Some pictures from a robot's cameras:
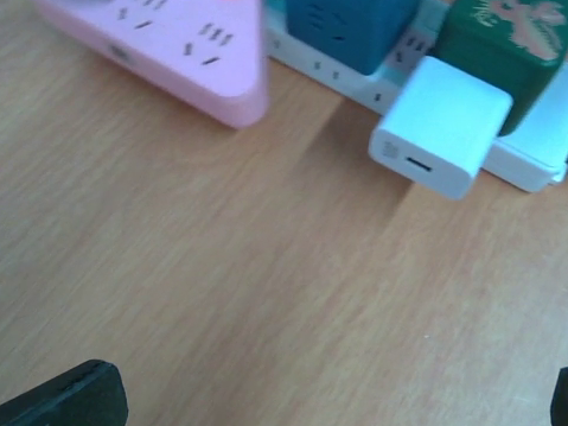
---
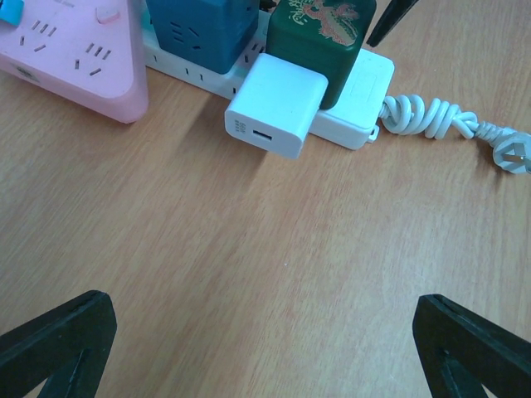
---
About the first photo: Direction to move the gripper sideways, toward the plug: right.
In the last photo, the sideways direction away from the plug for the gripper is left.
